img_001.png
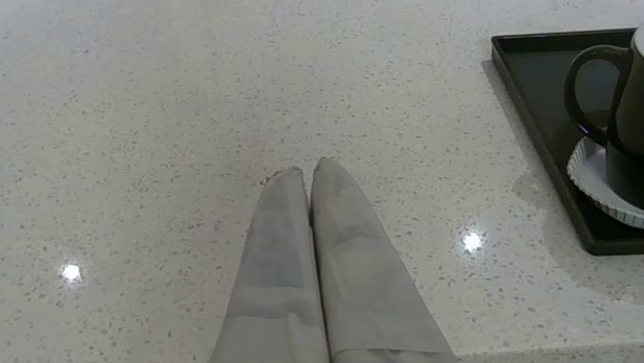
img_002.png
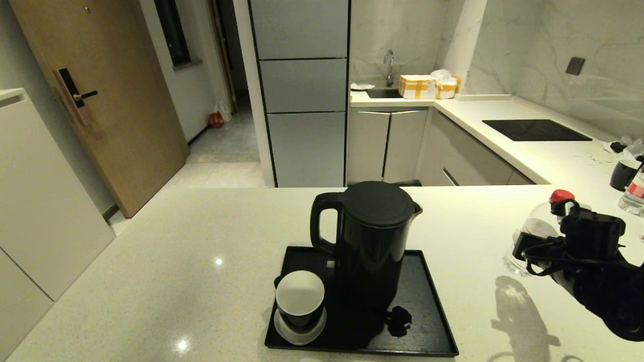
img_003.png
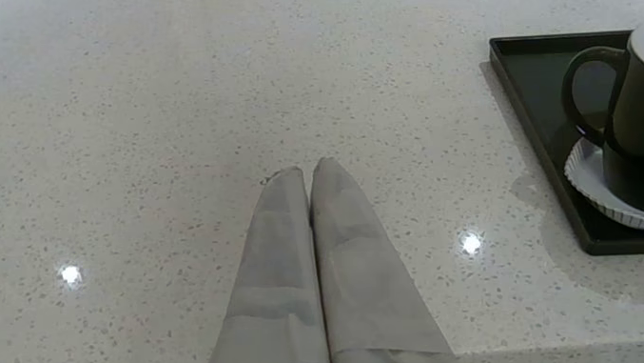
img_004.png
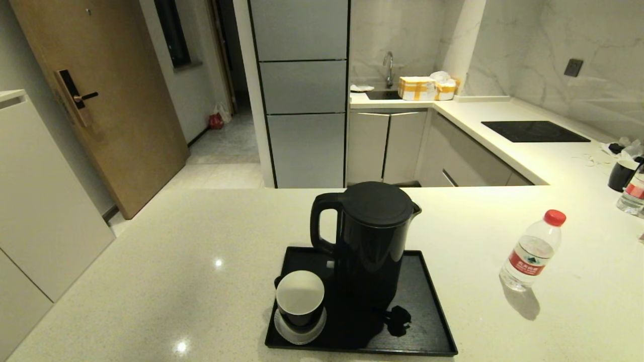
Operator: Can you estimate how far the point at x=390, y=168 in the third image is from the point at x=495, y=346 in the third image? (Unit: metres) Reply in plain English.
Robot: ~0.165 m
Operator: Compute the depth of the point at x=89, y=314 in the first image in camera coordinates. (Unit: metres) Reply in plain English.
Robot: Close to 0.362 m.
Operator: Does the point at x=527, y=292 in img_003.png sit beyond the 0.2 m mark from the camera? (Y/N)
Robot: Y
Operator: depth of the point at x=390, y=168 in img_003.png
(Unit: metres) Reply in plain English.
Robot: The point at x=390, y=168 in img_003.png sits about 0.469 m away.
